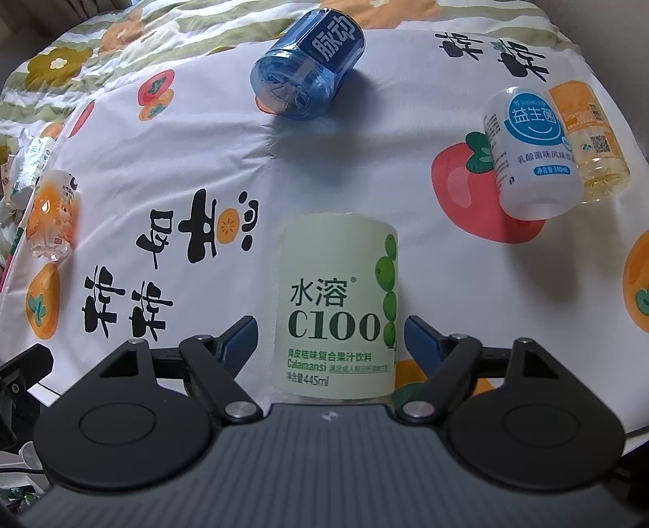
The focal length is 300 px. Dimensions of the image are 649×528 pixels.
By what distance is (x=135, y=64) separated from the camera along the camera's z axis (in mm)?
630

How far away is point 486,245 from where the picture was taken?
0.181 meters

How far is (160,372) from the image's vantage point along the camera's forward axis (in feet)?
0.261

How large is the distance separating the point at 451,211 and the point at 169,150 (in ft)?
0.814

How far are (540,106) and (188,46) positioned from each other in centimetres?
82.0

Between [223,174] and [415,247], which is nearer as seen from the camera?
[415,247]

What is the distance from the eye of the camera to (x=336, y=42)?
7.31 inches

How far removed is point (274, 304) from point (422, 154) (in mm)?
147

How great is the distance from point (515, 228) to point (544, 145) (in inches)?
2.57

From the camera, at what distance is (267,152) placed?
223 mm

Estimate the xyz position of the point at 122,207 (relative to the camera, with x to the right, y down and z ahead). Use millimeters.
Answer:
(-197, -43, 237)

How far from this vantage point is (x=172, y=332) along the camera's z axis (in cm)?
19.7

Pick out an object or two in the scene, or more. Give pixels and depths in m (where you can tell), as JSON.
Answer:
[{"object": "yellow cup", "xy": [590, 138]}, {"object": "blue cup", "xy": [308, 69], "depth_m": 0.182}, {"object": "white persimmon-print cloth", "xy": [203, 142], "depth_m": 0.239}, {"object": "white cup", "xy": [529, 154], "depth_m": 0.137}]

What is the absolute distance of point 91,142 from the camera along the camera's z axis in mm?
281

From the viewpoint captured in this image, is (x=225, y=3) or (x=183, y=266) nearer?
(x=183, y=266)

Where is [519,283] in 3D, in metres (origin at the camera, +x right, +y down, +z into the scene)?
(0.126, 0.020, 0.170)

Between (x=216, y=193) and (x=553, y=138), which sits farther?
(x=216, y=193)

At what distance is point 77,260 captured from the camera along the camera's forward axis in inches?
9.15
